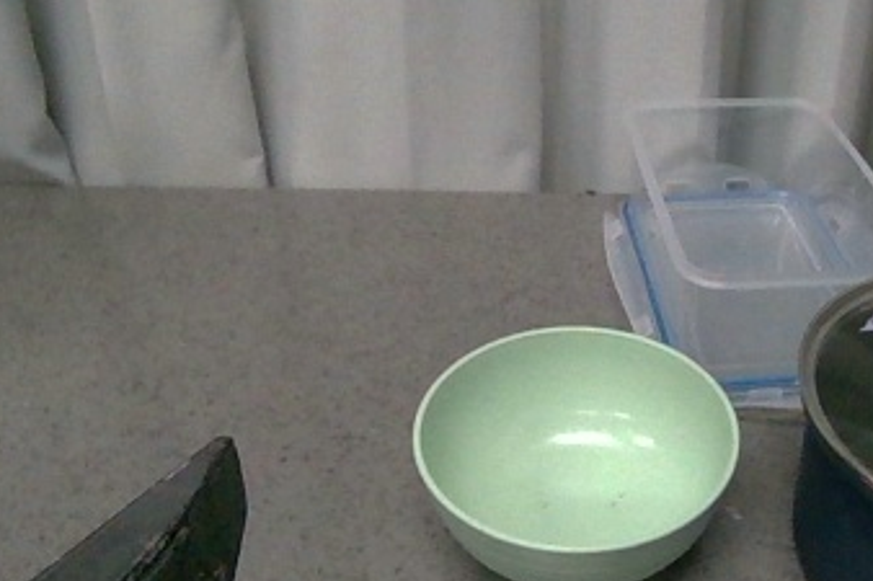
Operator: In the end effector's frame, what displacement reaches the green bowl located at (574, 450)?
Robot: left by 3 millimetres; down by 256 millimetres; forward by 286 millimetres
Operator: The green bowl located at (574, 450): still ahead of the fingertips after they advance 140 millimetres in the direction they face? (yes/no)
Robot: yes
